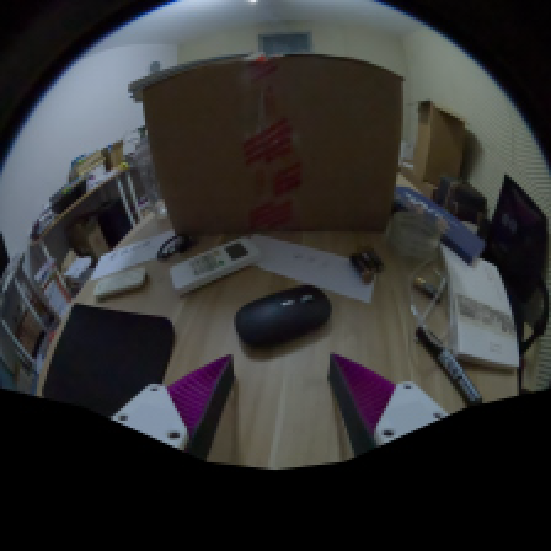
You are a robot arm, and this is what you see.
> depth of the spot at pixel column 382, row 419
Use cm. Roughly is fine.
Approx. 7 cm
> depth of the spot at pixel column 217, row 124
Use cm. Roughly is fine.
Approx. 24 cm
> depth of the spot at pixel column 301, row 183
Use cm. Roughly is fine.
Approx. 31 cm
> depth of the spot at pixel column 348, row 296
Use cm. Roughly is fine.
Approx. 26 cm
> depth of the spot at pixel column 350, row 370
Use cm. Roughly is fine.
Approx. 13 cm
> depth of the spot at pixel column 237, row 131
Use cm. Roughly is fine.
Approx. 25 cm
